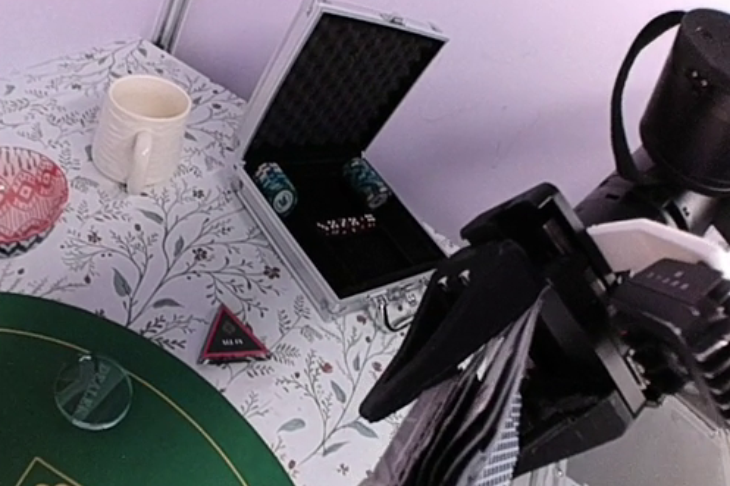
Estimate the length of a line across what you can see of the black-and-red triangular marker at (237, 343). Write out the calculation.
Physical span: about 5.5 cm
Opposite edges: (209, 332), (267, 356)
Apparent span = sqrt((267 - 209)^2 + (356 - 332)^2) = 63 px
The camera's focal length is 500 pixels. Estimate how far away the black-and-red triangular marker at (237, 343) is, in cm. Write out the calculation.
Depth = focal length * physical span / apparent span = 500 * 5.5 / 63 = 43.7 cm
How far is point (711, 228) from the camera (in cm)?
21.7
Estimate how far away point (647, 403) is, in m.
0.172
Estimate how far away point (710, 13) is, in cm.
14.9
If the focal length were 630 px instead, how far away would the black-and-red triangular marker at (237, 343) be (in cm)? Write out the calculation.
Depth = focal length * physical span / apparent span = 630 * 5.5 / 63 = 55.0 cm
